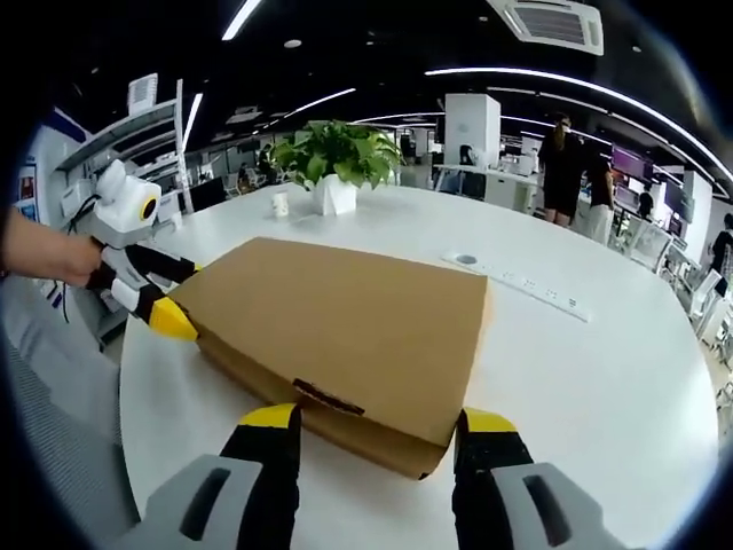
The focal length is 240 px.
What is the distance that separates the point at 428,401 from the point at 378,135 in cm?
69.5

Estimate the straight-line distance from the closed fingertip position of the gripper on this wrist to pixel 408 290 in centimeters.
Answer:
7.2

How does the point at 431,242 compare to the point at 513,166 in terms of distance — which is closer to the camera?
the point at 431,242

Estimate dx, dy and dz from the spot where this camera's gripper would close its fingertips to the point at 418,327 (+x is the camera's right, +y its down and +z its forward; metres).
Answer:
(0.014, -0.037, 0.009)

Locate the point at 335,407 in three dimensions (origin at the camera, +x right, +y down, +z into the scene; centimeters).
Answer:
(-1.8, 5.1, 10.1)

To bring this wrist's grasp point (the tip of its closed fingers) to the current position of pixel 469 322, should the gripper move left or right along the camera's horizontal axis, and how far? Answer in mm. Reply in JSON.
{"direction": "right", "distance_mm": 46}

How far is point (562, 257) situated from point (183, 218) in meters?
1.820

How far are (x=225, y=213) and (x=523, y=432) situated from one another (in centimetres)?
126.3

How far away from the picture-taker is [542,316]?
0.941 feet

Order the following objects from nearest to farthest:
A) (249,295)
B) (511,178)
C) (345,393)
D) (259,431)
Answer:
1. (259,431)
2. (345,393)
3. (249,295)
4. (511,178)

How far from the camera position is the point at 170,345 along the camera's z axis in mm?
251

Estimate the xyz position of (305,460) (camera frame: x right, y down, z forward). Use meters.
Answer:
(-0.055, 0.131, 0.153)

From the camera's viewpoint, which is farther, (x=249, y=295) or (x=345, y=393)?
(x=249, y=295)

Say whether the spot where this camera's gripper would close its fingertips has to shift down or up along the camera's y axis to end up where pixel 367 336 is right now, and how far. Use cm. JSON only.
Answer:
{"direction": "up", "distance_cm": 3.2}

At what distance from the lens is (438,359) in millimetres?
117

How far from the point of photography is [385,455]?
4.40 inches

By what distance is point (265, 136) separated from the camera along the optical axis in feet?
16.871

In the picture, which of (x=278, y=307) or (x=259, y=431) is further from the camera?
(x=278, y=307)

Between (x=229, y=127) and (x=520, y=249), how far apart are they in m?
7.192

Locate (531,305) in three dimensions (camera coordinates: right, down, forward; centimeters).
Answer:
(23.5, 1.6, 30.9)

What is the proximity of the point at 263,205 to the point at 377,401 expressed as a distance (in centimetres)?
110.2

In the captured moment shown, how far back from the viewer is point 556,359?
0.221m

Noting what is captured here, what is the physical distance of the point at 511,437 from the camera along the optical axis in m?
0.070

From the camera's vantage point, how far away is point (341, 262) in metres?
0.205

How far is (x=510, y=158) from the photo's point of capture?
172.02 inches

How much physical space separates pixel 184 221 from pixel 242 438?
4.799 feet

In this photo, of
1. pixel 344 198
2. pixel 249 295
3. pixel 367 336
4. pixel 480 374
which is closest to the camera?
pixel 367 336
